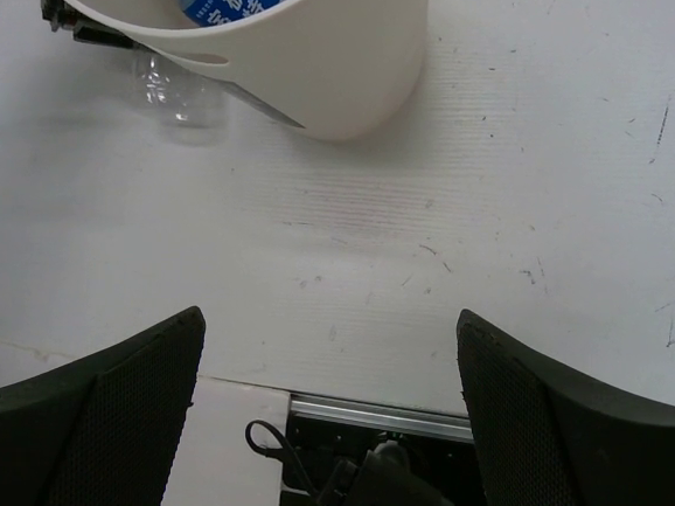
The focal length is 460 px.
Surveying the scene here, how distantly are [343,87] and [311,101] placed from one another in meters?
0.022

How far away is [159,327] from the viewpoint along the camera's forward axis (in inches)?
4.97

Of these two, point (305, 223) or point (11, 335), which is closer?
point (305, 223)

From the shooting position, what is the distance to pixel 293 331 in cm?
42.8

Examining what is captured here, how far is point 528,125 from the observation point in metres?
0.380

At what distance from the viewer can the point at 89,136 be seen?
18.68 inches

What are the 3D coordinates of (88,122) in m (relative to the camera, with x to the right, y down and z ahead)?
(-0.255, -0.134, 0.474)

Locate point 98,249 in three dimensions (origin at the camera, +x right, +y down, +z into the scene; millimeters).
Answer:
(-246, -4, 474)

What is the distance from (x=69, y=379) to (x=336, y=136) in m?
0.334

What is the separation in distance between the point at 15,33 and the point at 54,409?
1.871ft

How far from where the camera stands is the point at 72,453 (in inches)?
3.12

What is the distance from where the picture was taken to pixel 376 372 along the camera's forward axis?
1.347 feet

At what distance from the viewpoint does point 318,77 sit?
0.807 ft

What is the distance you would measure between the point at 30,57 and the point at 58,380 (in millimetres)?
533

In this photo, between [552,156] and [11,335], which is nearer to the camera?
[552,156]

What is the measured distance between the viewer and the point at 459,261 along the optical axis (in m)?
0.393

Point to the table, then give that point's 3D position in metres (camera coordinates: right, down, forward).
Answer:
(535, 215), at (0.166, -0.031, 0.379)

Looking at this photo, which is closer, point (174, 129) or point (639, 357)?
point (639, 357)
